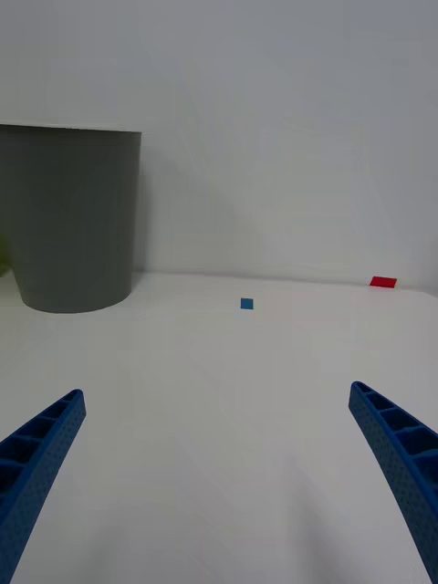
Distance, the gray bin @ (74, 220) to point (72, 205)? If something is missing from the image, reply "not visible".
About 0.7 inches.
I'd like the distance from the camera to point (304, 559).
About 8.3 inches.
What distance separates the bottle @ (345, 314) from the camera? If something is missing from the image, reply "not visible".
not visible
